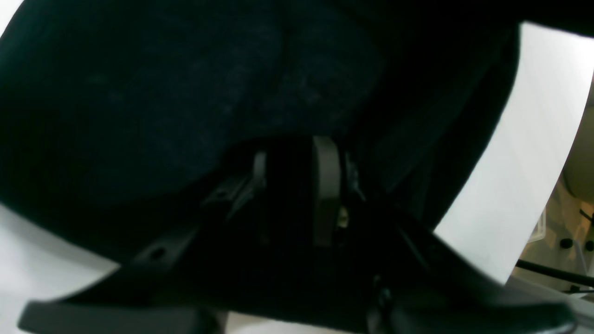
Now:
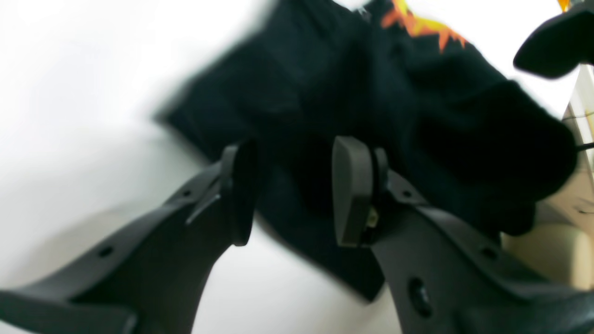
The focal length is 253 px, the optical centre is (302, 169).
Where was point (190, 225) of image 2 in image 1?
on the gripper
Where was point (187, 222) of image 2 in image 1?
on the gripper
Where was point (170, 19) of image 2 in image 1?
out of view
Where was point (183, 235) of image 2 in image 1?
on the gripper
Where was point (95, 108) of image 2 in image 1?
out of view
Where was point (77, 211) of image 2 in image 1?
out of view
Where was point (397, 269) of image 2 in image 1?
on the gripper
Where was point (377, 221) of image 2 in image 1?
on the gripper
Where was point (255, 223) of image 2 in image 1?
hidden
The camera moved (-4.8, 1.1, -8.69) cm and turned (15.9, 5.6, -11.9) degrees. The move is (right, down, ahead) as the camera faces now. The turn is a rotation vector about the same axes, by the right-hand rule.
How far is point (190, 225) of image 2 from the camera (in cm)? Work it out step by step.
Match in image 1: it moves with the camera, so can't triangulate
Depth ~ 7.4 cm
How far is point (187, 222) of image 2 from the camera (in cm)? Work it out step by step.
Match in image 1: it moves with the camera, so can't triangulate
Depth ~ 7.4 cm
